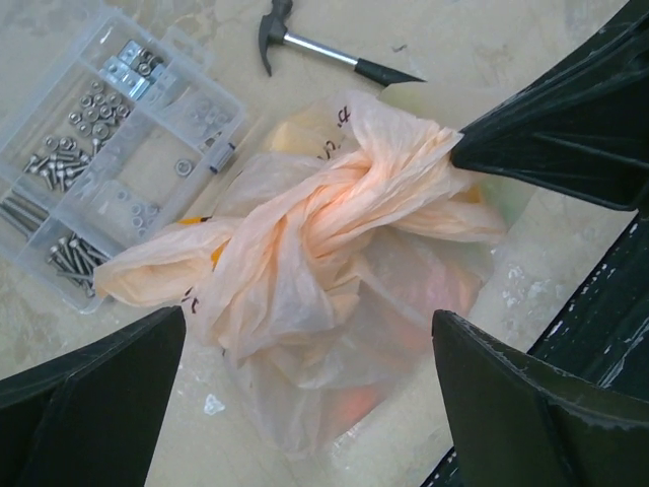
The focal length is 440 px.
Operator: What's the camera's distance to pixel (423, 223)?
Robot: 224 mm
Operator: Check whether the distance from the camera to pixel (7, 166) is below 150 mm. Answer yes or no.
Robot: no
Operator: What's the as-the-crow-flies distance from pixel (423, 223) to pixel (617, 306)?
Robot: 260 mm
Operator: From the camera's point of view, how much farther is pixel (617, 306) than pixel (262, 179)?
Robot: 130 mm
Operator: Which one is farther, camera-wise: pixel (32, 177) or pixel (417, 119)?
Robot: pixel (32, 177)
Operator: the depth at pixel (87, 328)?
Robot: 360 mm
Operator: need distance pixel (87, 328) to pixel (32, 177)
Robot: 132 mm
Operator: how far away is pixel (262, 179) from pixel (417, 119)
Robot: 89 mm
